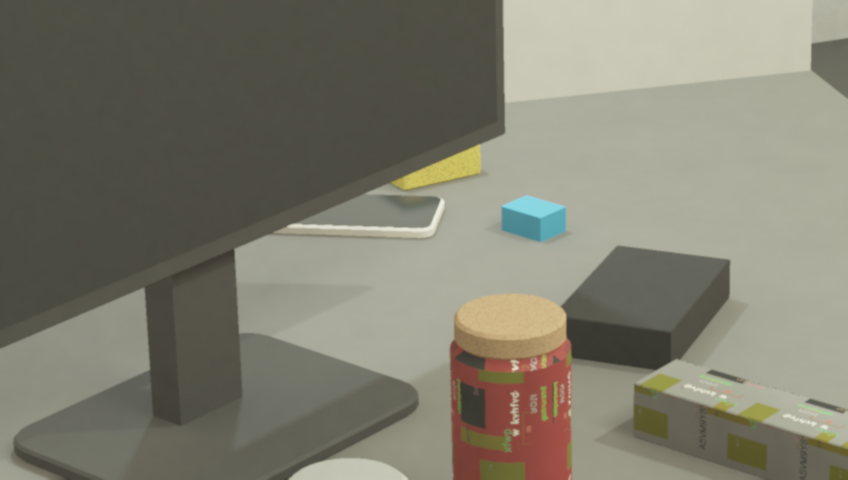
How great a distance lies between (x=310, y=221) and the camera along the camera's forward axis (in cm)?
204.6

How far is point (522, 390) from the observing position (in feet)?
4.97

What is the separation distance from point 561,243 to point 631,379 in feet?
0.80

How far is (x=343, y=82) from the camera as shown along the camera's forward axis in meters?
1.75

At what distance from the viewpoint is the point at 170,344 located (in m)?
1.70

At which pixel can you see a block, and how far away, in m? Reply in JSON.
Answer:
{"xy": [533, 218], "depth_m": 2.016}

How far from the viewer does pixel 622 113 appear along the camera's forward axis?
228.1 cm

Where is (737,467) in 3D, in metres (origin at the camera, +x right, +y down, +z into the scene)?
(0.189, 0.137, 1.663)

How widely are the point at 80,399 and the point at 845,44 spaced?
3.48 metres

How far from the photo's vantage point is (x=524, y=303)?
5.079 ft

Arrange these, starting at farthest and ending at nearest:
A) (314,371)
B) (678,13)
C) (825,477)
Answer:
(678,13) > (314,371) > (825,477)

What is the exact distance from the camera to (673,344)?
5.894 feet

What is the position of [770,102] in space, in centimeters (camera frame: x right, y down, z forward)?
(28.8, -11.4, 229.8)

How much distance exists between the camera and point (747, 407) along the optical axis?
5.443ft

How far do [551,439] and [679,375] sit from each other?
0.635ft

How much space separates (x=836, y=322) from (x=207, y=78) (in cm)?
48.7

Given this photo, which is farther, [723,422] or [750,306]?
[750,306]
